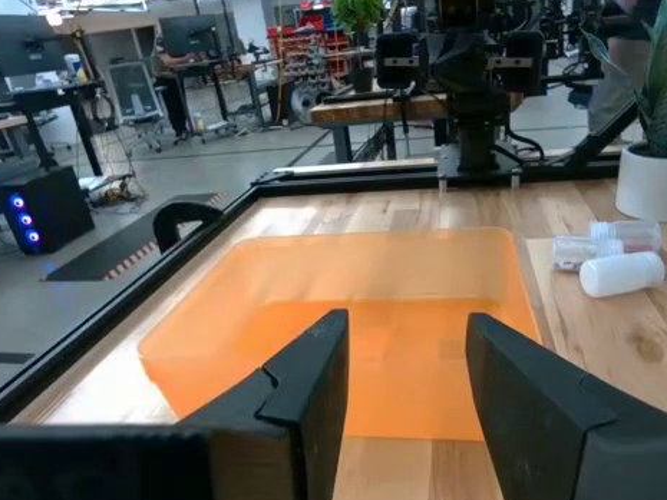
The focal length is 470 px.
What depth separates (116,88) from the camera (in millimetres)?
4338

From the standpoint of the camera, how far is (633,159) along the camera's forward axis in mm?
508

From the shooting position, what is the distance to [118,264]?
111.29 inches

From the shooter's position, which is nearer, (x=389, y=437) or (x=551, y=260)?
(x=389, y=437)

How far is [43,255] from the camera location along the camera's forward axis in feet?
10.325

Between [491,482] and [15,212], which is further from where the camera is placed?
[15,212]

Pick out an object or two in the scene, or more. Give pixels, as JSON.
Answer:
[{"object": "basket", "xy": [405, 360]}]

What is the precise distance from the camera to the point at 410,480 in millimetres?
265

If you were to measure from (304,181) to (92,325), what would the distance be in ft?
1.428

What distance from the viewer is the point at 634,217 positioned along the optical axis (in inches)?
20.70

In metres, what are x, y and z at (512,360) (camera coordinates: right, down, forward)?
(0.030, 0.019, 0.076)

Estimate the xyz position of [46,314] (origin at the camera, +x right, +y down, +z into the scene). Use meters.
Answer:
(-1.396, 0.317, 2.375)

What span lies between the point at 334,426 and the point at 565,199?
0.613 meters

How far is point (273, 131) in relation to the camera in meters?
5.152

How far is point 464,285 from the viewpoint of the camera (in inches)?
16.84

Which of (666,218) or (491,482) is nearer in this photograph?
(491,482)

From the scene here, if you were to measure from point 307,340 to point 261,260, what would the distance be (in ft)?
1.216

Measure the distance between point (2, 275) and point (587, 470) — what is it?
11.579 feet
